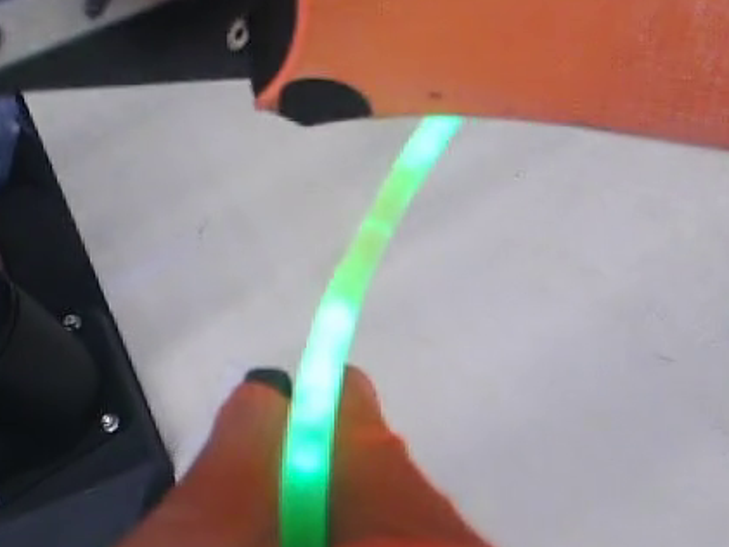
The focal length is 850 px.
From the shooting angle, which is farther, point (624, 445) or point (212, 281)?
point (212, 281)

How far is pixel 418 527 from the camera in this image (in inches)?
3.15

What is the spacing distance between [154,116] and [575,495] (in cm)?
39.1

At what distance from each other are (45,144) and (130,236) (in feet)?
0.45

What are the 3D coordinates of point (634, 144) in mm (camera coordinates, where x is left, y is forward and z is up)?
(-150, 486, 73)

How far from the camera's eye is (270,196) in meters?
0.54

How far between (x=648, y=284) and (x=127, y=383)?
0.915 ft

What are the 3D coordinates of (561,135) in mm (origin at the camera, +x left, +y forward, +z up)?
(-115, 504, 81)

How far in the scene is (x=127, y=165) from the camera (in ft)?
1.94

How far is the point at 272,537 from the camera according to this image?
0.08 meters

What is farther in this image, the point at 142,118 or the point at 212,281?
the point at 142,118

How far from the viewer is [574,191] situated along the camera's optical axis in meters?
0.48

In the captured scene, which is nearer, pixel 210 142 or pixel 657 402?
pixel 657 402

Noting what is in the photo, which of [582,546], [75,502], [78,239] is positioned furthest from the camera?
[78,239]

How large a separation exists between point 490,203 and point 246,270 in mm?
150

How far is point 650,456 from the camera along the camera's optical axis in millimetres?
396

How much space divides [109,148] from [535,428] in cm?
36.6

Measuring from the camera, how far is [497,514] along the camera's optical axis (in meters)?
0.40

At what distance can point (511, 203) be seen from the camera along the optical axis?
488 millimetres

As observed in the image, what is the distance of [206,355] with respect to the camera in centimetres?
48.7

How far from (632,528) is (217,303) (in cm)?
25.0

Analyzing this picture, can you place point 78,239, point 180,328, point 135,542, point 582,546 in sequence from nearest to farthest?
point 135,542, point 582,546, point 180,328, point 78,239

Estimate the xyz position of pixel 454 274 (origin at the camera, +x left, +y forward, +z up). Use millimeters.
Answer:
(-49, 472, 0)
